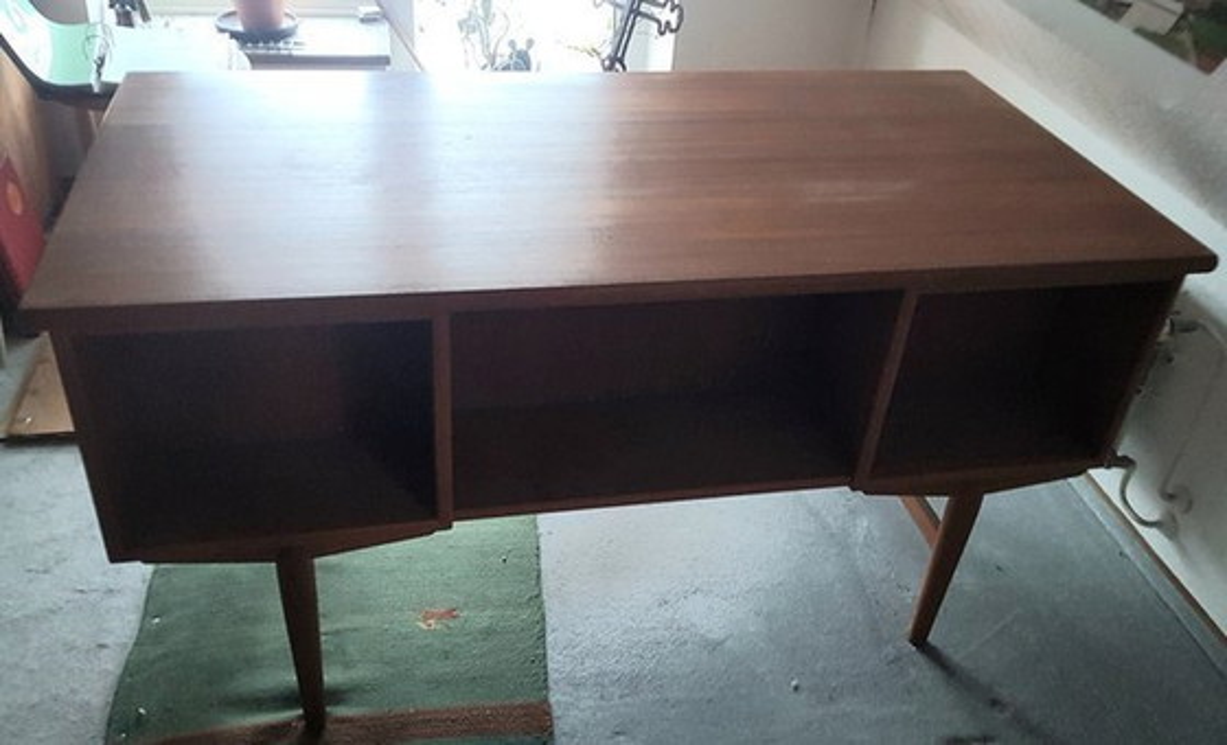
Could you tell me whether the desk leg at x=303, y=632 would fit into a gap 0.3 ft wide? Reply YES or NO. -> YES
How long do you think the desk shelf compartment at x=662, y=399 is? -> 2 ft
Guess how far the desk shelf compartment at x=662, y=399 is from the lens. -> 8 ft
